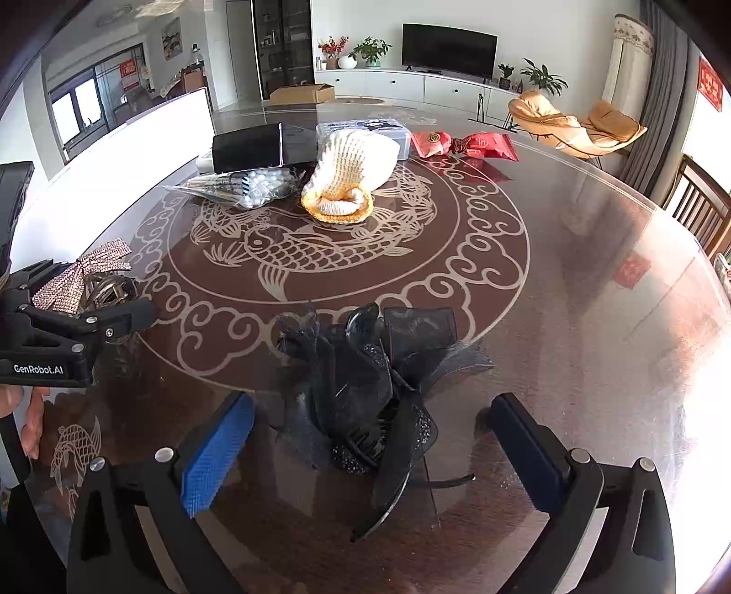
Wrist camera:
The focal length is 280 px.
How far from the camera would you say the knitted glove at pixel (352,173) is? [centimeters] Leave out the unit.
17.8
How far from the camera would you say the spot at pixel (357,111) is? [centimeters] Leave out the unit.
40.0
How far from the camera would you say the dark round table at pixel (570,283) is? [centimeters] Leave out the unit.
15.7
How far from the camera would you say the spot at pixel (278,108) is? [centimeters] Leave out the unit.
46.8
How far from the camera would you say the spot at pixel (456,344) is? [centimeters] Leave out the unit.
12.4
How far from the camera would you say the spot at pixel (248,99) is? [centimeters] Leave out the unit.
297.4
